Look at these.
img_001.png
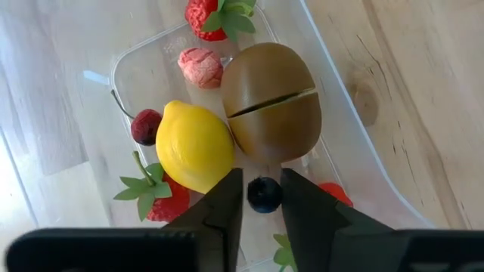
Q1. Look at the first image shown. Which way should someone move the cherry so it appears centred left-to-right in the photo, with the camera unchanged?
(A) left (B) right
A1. (B)

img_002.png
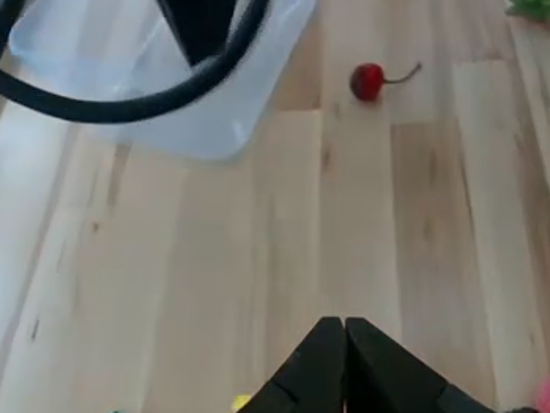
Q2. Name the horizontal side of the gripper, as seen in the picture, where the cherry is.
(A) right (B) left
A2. (A)

